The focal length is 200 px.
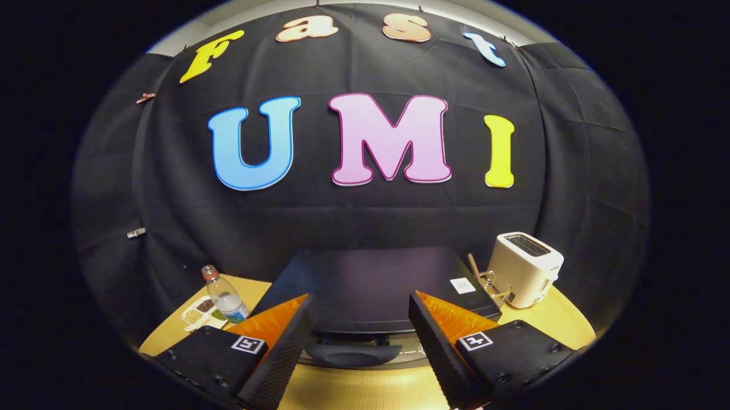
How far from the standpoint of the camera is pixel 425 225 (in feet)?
1.91

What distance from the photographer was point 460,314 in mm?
93

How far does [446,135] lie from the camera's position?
21.07 inches

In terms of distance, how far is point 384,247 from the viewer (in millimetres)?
595

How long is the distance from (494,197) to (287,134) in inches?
28.04

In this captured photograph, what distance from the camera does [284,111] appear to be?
1.613 ft

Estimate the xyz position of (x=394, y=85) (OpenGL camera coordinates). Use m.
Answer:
(0.092, 0.423, -0.496)

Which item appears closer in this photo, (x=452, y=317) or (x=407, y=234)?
(x=452, y=317)

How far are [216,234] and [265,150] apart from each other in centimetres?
39.2

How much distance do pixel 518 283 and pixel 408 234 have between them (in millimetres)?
377

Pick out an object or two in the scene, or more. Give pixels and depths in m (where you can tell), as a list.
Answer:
- wooden table [364, 394]
- snack tray [203, 311]
- wire rack [494, 285]
- water bottle [225, 297]
- white toaster [527, 267]
- toaster oven [370, 286]: 0.278 m

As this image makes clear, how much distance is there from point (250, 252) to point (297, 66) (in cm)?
73.6

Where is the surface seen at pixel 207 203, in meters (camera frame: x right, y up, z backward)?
(-0.554, 0.007, -0.527)

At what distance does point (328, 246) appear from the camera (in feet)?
1.91

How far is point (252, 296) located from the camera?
49.4 cm

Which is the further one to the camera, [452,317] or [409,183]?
[409,183]

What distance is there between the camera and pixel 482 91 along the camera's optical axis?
20.14 inches
